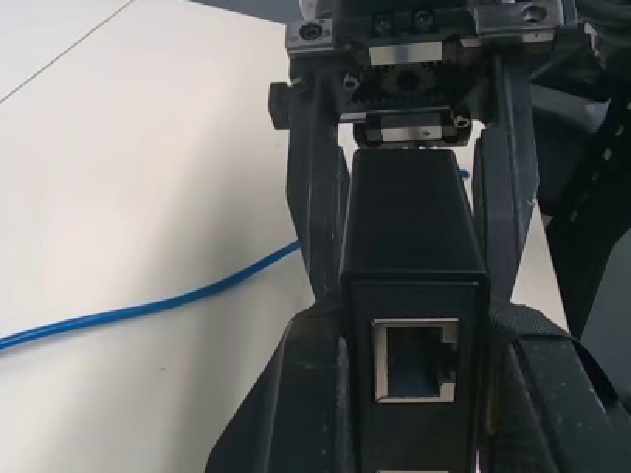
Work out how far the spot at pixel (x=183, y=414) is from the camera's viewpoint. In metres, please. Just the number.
0.253
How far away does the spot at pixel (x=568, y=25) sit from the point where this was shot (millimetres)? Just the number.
139
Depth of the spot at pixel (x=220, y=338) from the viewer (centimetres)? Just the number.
28.8
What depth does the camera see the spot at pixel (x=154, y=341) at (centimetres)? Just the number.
28.0
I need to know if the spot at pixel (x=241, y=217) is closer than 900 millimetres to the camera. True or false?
true
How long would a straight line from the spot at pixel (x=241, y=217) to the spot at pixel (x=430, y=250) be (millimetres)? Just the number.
283
